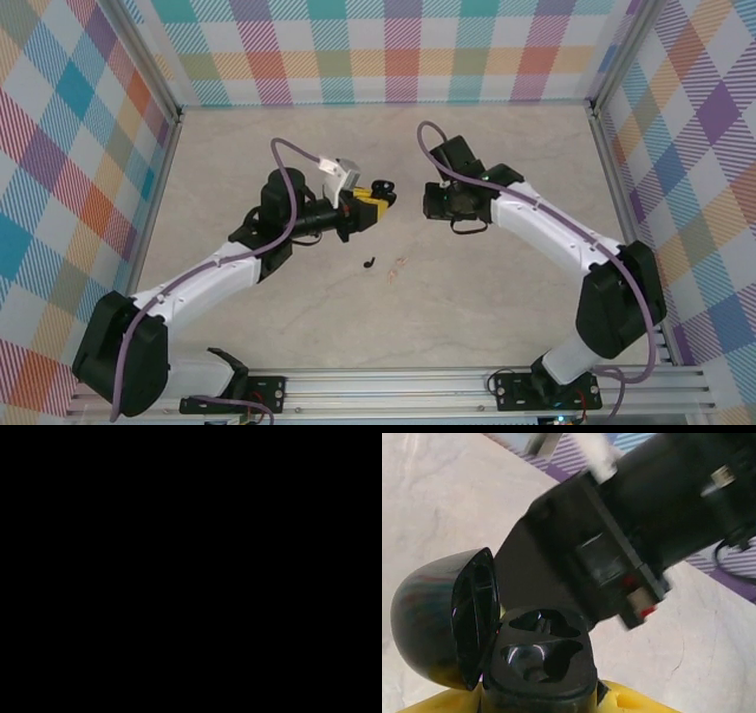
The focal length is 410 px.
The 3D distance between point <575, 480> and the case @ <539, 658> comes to 9 cm.
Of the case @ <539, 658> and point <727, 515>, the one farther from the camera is point <727, 515>.
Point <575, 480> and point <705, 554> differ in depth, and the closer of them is point <575, 480>.
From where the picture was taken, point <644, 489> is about 17 cm away.
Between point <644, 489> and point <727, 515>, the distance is 3 cm.
